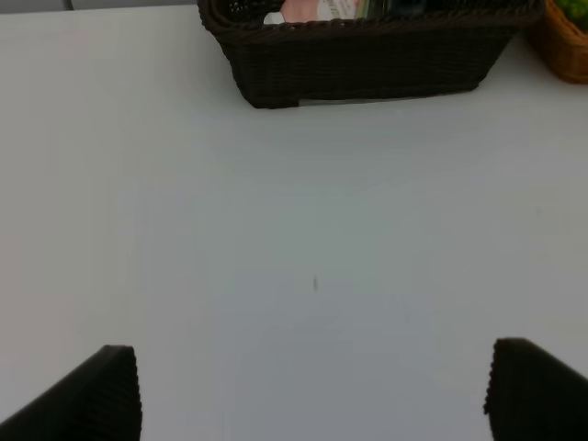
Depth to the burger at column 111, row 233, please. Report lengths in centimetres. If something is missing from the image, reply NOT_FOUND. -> NOT_FOUND
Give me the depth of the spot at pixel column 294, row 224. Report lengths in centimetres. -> ~44.9 centimeters
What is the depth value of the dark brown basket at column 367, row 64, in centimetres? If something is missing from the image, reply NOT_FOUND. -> ~50.2 centimeters
